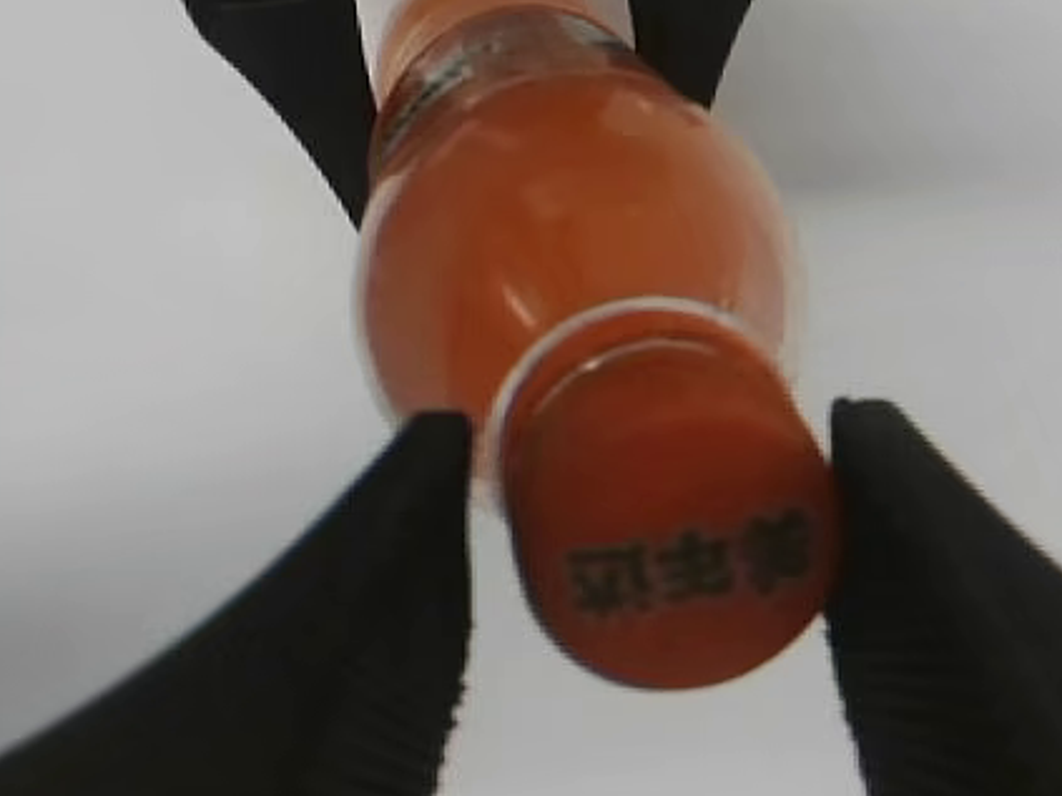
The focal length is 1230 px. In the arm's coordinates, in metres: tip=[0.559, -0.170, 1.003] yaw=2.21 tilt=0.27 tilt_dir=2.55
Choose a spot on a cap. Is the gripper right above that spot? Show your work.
Cap: pixel (666, 510)
Going straight down, the gripper lands at: (656, 509)
Gap right in the image: about -0.005 m
Gap up in the image: about 0.012 m
Image right, in the arm's axes = (cos(yaw), sin(yaw)) = (cos(2.21), sin(2.21)) = (-0.597, 0.803)
Image up, in the arm's axes = (-sin(yaw), cos(yaw)) = (-0.803, -0.597)
Move = gap right * image right + gap up * image up = -0.005 * (-0.597, 0.803) + 0.012 * (-0.803, -0.597) = (-0.007, -0.011) m
New position = tip + move = (0.559, -0.170) + (-0.007, -0.011) = (0.552, -0.181) m
Distance to move = sqrt((-0.007)^2 + (-0.011)^2) = 0.013 m
Lined up (within 0.02 m)? 0.013 < 0.02, so yes
